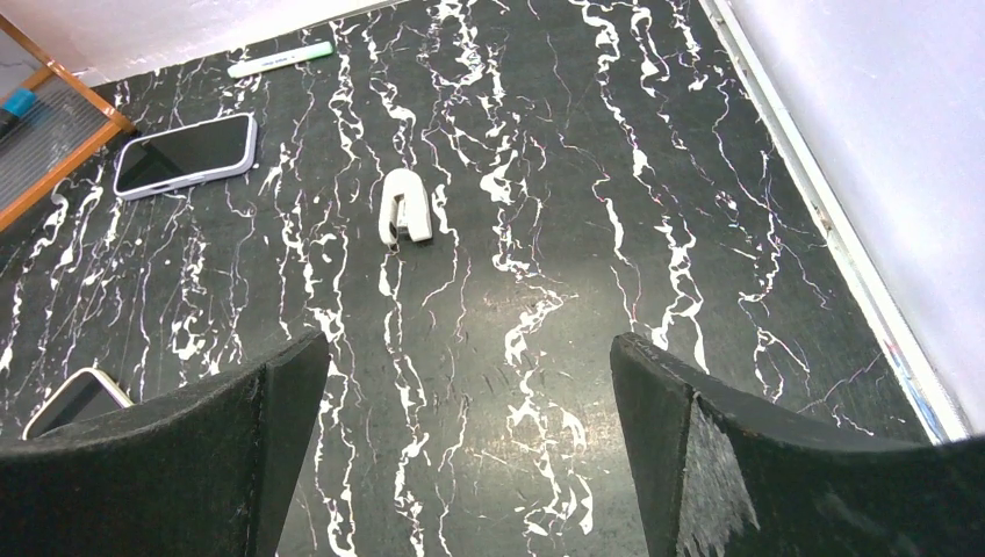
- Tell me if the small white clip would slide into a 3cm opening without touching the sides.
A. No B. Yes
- A
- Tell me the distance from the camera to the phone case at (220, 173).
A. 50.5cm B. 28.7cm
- A
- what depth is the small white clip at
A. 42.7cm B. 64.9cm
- A
